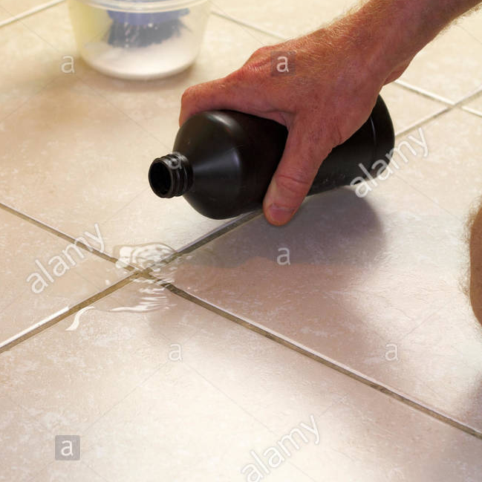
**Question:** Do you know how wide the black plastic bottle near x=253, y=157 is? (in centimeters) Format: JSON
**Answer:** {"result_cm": 7.2}

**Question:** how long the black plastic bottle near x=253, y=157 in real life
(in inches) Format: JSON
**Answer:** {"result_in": 7.6}

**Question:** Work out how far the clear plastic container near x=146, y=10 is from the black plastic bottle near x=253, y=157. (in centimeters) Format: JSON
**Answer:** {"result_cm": 26.0}

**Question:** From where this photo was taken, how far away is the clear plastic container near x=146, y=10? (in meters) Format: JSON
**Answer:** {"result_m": 1.564}

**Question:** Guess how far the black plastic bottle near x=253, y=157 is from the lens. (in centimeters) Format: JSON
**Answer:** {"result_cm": 136.7}

